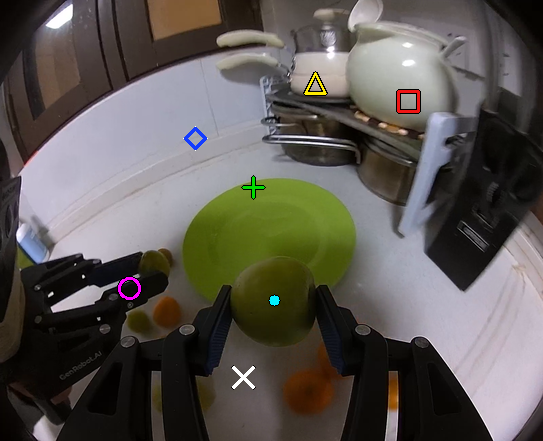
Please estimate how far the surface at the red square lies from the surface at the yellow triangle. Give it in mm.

183

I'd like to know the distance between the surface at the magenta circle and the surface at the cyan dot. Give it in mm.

97

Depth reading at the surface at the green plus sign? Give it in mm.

330

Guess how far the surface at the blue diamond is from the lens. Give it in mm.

435

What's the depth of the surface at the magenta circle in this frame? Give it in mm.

109

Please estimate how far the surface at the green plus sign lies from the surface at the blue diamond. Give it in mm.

238

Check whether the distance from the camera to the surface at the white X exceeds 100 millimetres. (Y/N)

Y

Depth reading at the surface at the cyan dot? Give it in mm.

89

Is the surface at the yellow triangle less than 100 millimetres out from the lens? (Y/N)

N

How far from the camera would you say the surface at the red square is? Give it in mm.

153

